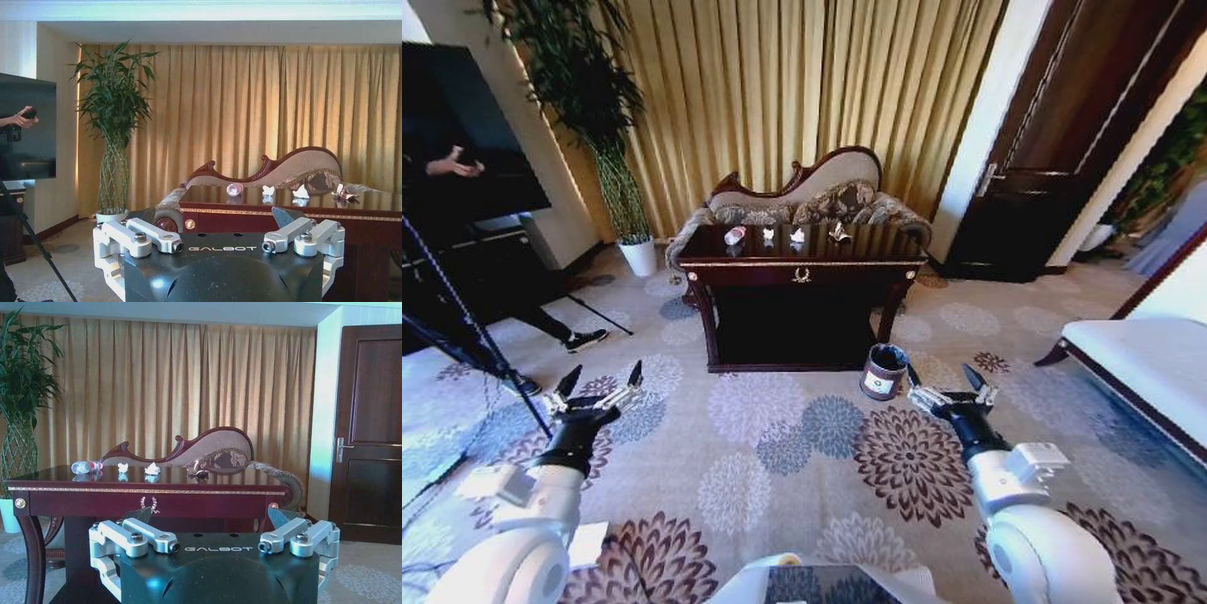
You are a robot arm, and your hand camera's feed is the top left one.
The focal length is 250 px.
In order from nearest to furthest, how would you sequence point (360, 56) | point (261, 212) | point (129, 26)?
point (261, 212), point (129, 26), point (360, 56)

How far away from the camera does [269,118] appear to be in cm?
315.8

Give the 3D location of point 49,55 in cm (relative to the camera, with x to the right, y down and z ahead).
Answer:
(-168.7, -108.5, 270.6)

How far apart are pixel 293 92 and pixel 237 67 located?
78.0 cm

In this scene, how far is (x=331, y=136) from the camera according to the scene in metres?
3.146

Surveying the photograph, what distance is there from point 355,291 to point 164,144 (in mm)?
2483

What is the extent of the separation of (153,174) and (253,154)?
1.337 metres

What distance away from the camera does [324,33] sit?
8.708 ft

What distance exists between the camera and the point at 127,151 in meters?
3.276

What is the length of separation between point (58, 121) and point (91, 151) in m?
0.555

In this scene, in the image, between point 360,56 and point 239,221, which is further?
point 360,56

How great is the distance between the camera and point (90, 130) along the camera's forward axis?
128.05 inches

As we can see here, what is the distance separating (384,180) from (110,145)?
10.955ft

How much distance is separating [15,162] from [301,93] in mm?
3222

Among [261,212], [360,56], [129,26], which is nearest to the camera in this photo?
[261,212]

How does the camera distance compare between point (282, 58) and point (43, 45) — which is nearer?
point (43, 45)

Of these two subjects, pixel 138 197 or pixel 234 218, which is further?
pixel 138 197

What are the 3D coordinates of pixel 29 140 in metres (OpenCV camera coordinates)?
(-1.611, -0.126, 2.283)

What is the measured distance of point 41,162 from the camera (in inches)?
93.30

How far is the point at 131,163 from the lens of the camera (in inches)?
127.95

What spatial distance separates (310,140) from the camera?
3178 mm

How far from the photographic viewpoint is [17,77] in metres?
2.219

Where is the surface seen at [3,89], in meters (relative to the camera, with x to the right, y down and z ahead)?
(-1.725, -0.553, 2.129)
